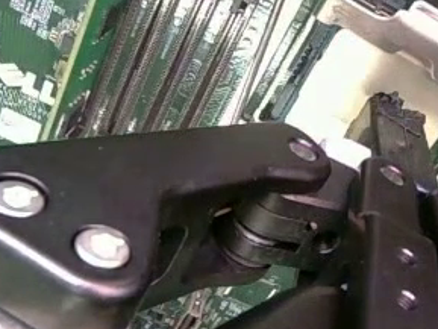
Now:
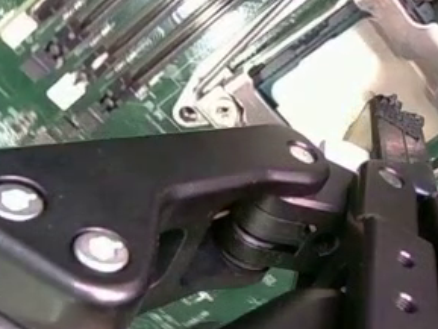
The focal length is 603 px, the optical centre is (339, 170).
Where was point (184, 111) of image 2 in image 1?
hidden
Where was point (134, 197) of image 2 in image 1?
on the gripper
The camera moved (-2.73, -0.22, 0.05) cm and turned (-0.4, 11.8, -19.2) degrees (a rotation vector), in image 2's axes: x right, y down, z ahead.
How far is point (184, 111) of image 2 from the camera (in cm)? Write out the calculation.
Same point in image 1: hidden, so can't triangulate
Depth ≈ 19.0 cm
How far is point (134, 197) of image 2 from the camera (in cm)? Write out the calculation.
Same point in image 1: it moves with the camera, so can't triangulate
Depth ≈ 8.2 cm
